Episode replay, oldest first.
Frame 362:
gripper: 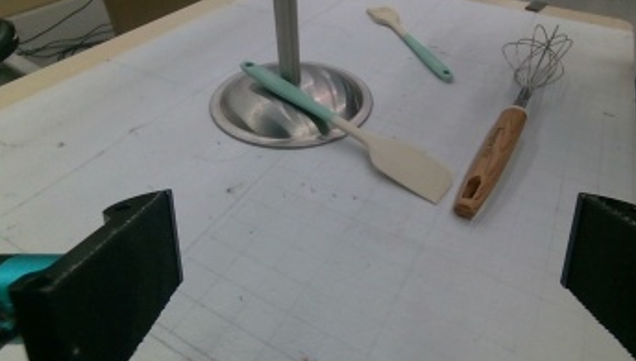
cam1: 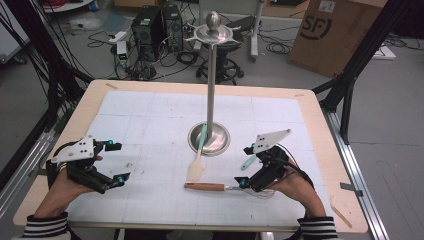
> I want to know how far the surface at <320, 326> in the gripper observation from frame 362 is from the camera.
~211 millimeters
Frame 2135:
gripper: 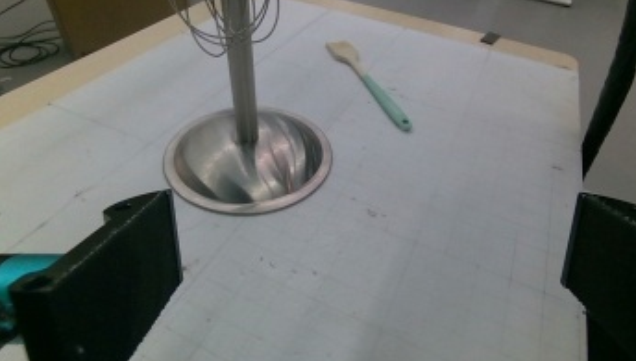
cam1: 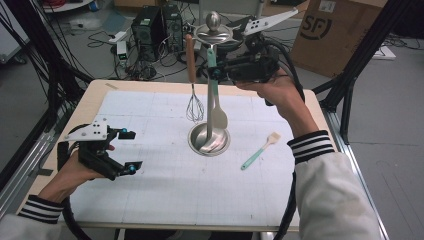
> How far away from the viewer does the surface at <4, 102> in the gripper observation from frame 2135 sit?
~418 millimeters
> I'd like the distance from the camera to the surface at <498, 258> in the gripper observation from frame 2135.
~297 millimeters
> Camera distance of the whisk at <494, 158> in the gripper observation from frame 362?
~282 millimeters
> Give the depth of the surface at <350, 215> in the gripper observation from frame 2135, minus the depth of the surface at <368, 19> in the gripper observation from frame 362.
-208 millimeters
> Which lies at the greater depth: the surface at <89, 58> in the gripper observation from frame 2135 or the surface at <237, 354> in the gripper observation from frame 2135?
The surface at <89, 58> in the gripper observation from frame 2135
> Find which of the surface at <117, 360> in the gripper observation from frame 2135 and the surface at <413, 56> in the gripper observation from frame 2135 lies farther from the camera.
The surface at <413, 56> in the gripper observation from frame 2135
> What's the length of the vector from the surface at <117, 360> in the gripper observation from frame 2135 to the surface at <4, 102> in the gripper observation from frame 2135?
~465 millimeters
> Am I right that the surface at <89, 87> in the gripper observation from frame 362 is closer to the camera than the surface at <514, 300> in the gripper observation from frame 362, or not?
Nope
